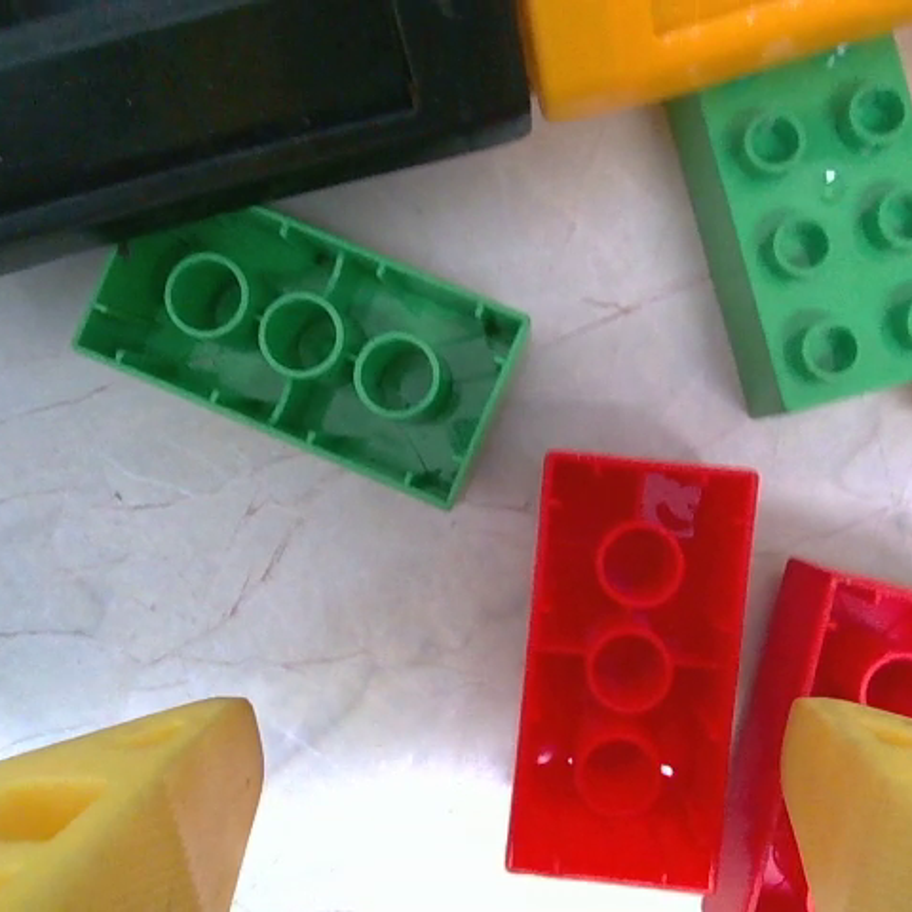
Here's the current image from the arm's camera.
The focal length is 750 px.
The side of the image the upturned red brick at x=631, y=665 must move toward to reach the upturned green block at x=308, y=346 is the left.
Considering only the image's vertical axis, the way the upturned red brick at x=631, y=665 lies from the upturned green block at x=308, y=346 is down.
